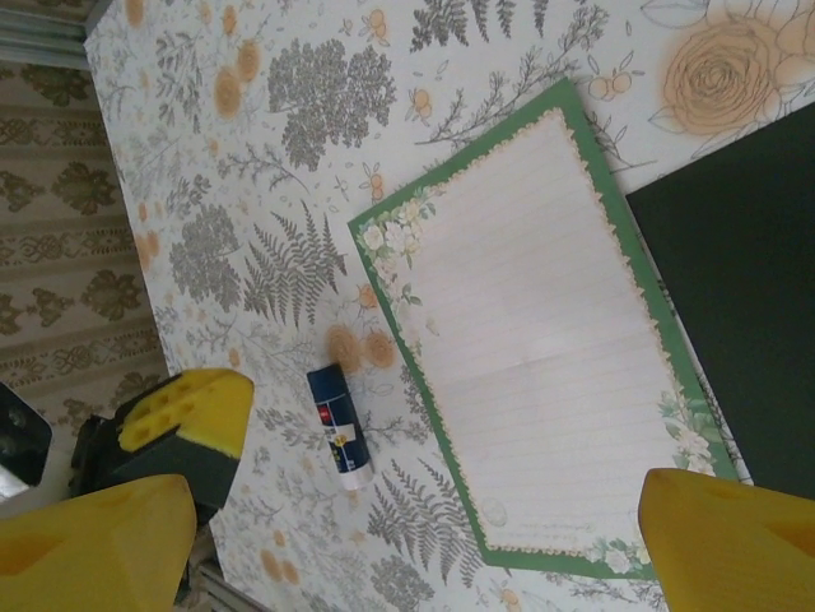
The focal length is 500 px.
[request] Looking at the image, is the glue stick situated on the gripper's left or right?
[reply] My answer: left.
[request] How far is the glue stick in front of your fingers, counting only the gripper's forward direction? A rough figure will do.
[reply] Around 251 mm forward.
